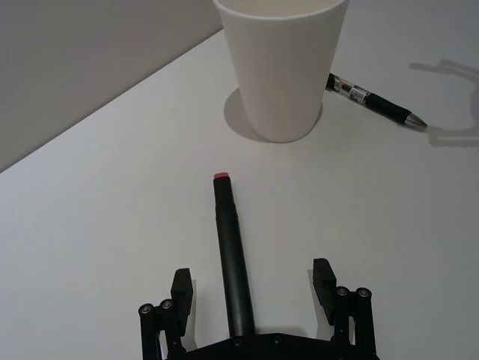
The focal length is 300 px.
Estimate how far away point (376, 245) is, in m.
0.194
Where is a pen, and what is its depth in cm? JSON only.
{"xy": [228, 240], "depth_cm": 18.6}
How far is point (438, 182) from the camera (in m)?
0.219
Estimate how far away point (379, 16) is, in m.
0.370
